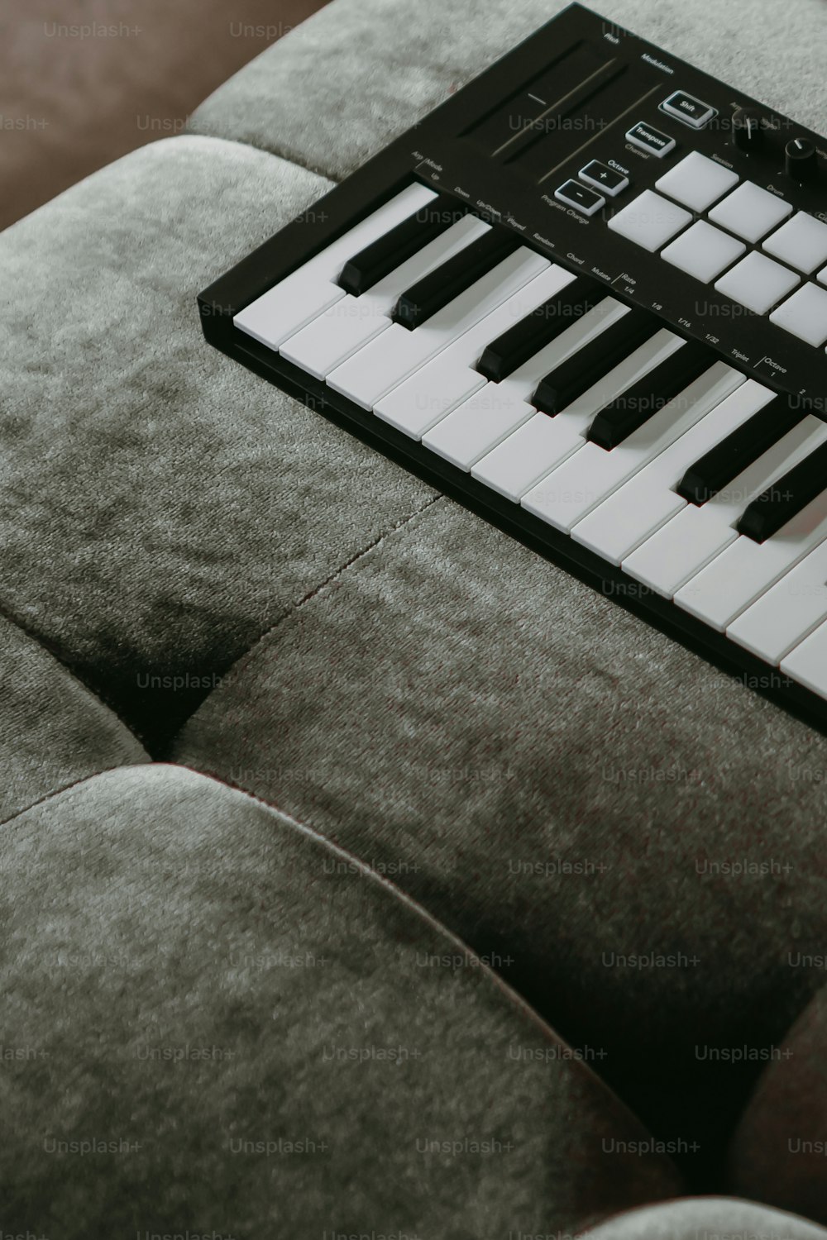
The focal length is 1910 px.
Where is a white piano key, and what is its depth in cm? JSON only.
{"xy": [432, 332], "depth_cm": 63.6}
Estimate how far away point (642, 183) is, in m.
0.656
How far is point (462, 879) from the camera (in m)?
0.573
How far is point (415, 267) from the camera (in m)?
0.649
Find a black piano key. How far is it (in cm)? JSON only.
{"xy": [648, 394], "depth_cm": 61.3}
